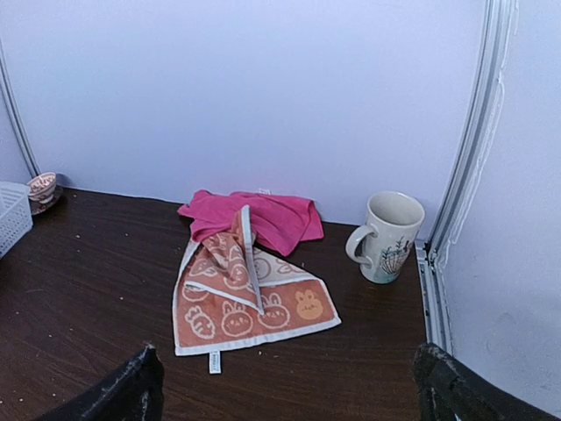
Between pixel column 56, row 186 and pixel column 295, row 341, which is at greater depth?
=> The more distant is pixel column 56, row 186.
From the camera's point of view, is pixel column 227, row 393 or pixel column 259, row 335 farther away?
=> Pixel column 259, row 335.
What's the range from the camera to pixel column 493, row 281?
=> Somewhere near 33.9 cm.
